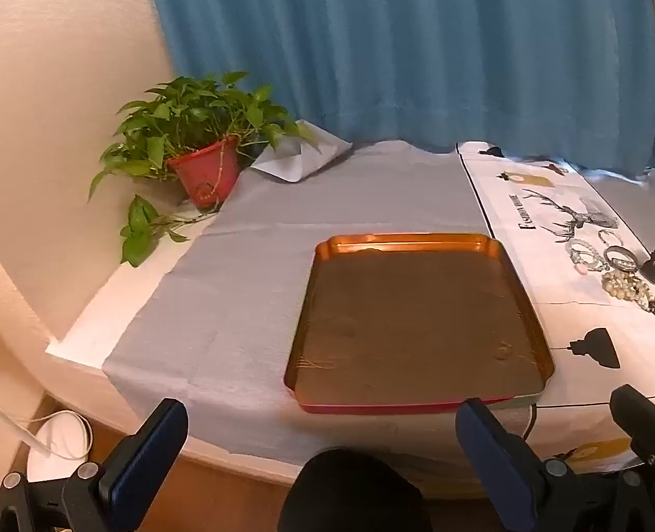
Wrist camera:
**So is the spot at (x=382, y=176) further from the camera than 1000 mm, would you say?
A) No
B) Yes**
A) No

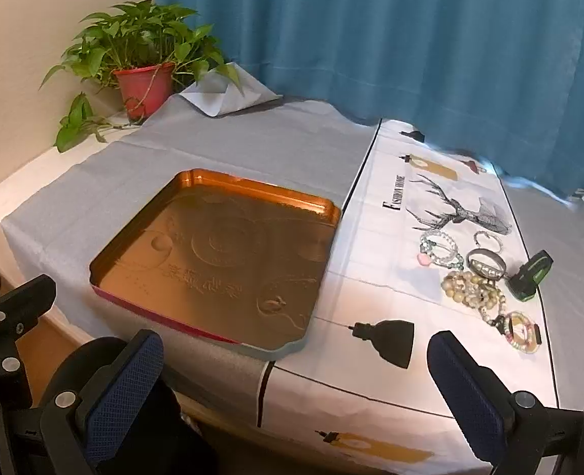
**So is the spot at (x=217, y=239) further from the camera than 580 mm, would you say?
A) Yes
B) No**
B) No

